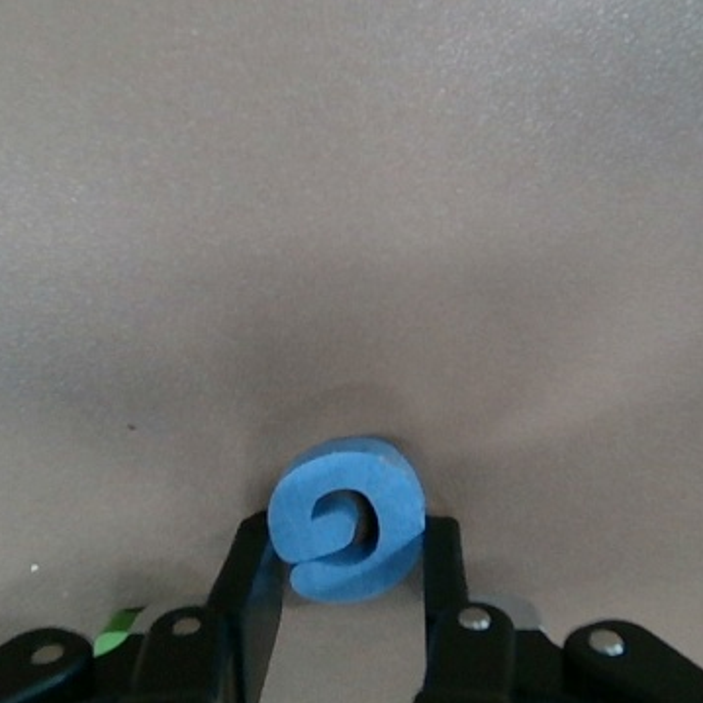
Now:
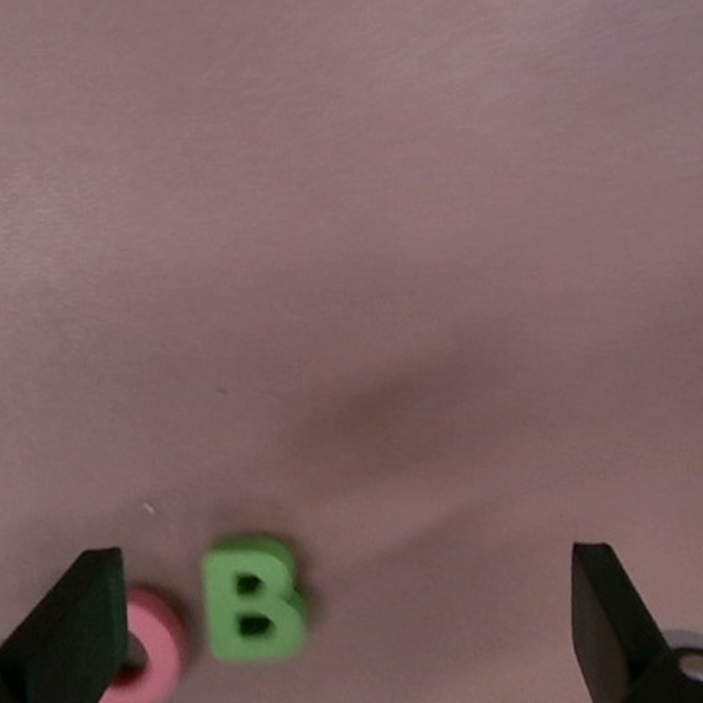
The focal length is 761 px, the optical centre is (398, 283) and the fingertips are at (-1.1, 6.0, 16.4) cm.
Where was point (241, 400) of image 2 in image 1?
[156, 439]
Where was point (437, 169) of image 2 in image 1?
[419, 163]
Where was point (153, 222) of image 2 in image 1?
[57, 211]
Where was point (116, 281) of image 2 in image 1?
[6, 282]
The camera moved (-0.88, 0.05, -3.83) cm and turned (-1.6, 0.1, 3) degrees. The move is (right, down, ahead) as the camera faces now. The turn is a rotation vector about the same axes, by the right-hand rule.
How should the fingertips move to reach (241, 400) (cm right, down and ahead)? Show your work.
In image 1: (156, 439)
Lens distortion: small
Without the rotation = (156, 439) rotated by (1.6, -0.1, -3) degrees = (164, 429)
Disparity in x = 164 - 241 = -77 px
Pixels from centre = 164 - 398 = -234 px
Depth = (focal length × move right - pixels from centre × move ahead) / disparity = (761 × (-0.88) - (-234) × (-3.83)) / (-77) = (-669.68 - 896.22) / (-77) = -1565.9 / (-77) = 20.3 cm
Right of the camera = (x - centre x) × depth / focal length = (241 - 398) × 20.3 / 761 = -4.2 cm
Down from the camera = (y - centre y) × depth / focal length = (400 - 283) × 20.3 / 761 = 3.1 cm
Offset = (right, down, depth) - fingertips = (-4.2, 3.1, 20.3) - (-1.1, 6.0, 16.4) = (-3.1, -2.9, 3.9) cm
If I closed now, would that point be between the fingertips? no
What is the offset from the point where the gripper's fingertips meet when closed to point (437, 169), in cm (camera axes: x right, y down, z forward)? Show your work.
In image 1: (419, 163)
Lens distortion: small
Without the rotation = (419, 163) rotated by (1.6, -0.1, -3) degrees = (411, 140)
Disparity in y = 140 - 169 = -29 px
Pixels from centre = 140 - 283 = -143 px
Depth = (focal length × move down - pixels from centre × move ahead) / disparity = (761 × 0.05 - (-143) × (-3.83)) / (-29) = (38.05 - 547.69) / (-29) = -509.64 / (-29) = 17.6 cm
Right of the camera = (x - centre x) × depth / focal length = (437 - 398) × 17.6 / 761 = 0.9 cm
Down from the camera = (y - centre y) × depth / focal length = (169 - 283) × 17.6 / 761 = -2.6 cm
Offset = (right, down, depth) - fingertips = (0.9, -2.6, 17.6) - (-1.1, 6.0, 16.4) = (2.0, -8.6, 1.2) cm
If I closed now, would that point be between the fingertips? no
